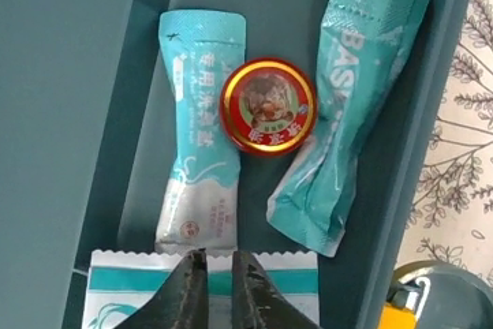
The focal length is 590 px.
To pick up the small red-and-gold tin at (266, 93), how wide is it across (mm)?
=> It measures about 25mm.
